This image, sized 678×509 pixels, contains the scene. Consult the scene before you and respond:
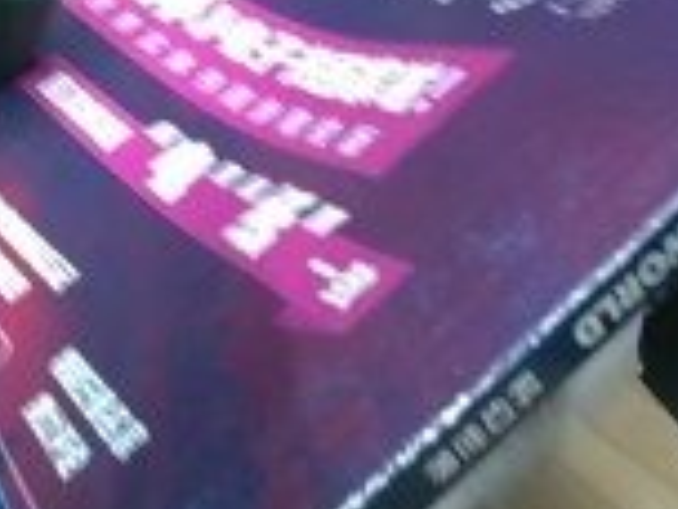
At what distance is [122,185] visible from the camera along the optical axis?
0.513 ft

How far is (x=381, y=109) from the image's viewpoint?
149mm

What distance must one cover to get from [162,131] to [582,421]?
3.15 inches

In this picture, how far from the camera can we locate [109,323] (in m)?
0.141

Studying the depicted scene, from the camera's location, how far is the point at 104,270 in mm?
147

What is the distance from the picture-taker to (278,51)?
16.6cm

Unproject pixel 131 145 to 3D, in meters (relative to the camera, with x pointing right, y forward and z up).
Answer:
(-0.035, 0.161, 0.019)

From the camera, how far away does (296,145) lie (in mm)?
151

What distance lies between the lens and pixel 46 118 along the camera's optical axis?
0.168 m

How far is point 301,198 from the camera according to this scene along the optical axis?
0.470 feet

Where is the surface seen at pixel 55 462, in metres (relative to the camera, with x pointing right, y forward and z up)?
(-0.038, 0.130, -0.028)

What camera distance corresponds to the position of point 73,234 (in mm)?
153

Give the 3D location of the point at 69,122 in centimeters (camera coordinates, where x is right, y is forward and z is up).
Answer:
(-4.8, 16.7, 2.3)
